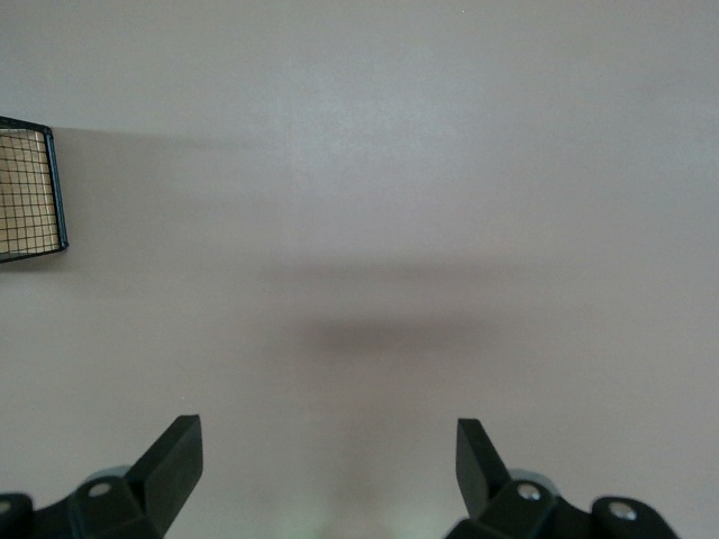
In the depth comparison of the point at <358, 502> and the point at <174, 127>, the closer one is the point at <174, 127>.
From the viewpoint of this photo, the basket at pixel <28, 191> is 53.1 centimeters away.
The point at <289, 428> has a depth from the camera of 61.6 centimeters.
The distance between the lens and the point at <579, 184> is 54.6 centimeters.
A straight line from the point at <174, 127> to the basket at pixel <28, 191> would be 19.4 centimeters long.
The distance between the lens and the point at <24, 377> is 61.1 centimeters.
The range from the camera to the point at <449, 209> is 55.6 centimeters.
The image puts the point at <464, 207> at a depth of 55.5 centimeters.
